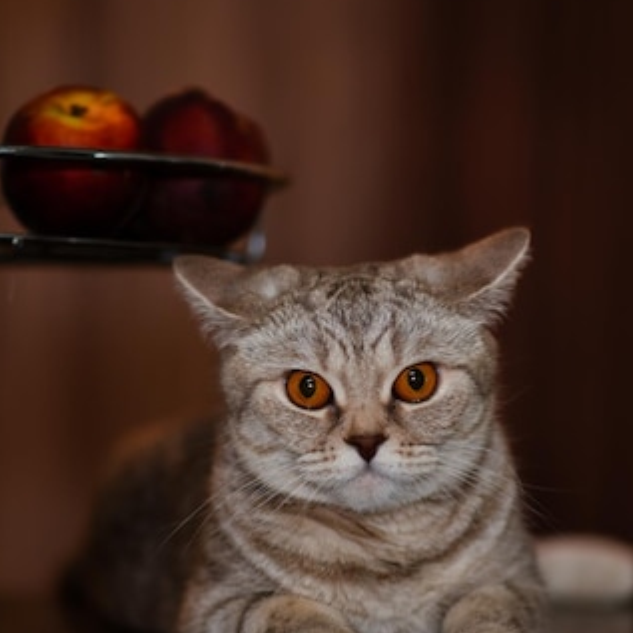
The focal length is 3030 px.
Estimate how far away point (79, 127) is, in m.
1.325
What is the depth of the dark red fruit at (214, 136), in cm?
136.4
